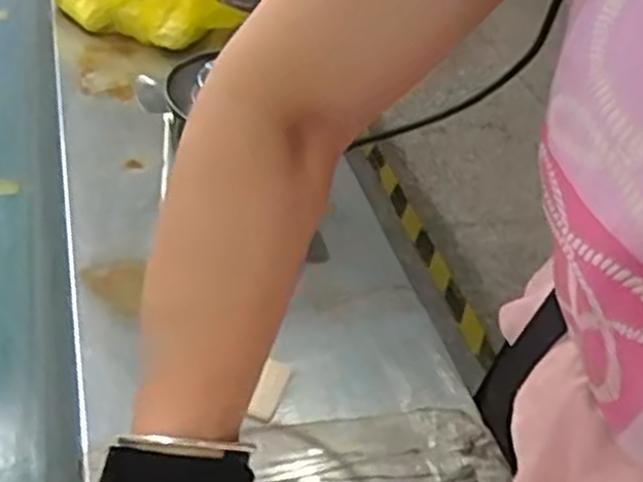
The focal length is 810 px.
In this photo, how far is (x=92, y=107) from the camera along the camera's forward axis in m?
0.83

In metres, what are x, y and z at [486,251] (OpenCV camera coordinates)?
(0.392, 0.023, 1.959)

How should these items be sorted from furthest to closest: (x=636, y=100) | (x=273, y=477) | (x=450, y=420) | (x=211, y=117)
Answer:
(x=450, y=420) > (x=273, y=477) > (x=211, y=117) > (x=636, y=100)

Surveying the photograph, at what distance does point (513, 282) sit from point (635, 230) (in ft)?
5.59

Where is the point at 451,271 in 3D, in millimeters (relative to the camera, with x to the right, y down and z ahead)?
(295, 69, 1870)

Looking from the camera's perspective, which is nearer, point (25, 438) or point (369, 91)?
point (369, 91)

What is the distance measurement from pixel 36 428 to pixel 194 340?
0.36m

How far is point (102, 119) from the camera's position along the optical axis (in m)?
0.82

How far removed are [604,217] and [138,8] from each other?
0.77m

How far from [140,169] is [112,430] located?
30.3cm

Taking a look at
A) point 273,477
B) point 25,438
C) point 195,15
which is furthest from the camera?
point 195,15

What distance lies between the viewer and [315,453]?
523mm

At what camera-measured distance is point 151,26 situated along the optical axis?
934 mm

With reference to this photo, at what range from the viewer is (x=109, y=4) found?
92.5 centimetres

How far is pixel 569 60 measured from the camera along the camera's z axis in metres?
0.27

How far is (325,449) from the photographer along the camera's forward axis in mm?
527

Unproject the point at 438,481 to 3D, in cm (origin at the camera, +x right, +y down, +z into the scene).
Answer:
(7.3, 15.1, 52.4)

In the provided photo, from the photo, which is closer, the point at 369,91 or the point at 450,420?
the point at 369,91

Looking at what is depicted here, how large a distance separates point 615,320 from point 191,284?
16.8 cm

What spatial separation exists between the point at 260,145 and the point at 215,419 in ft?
0.38

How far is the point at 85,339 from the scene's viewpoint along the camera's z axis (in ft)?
1.86

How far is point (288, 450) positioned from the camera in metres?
0.52
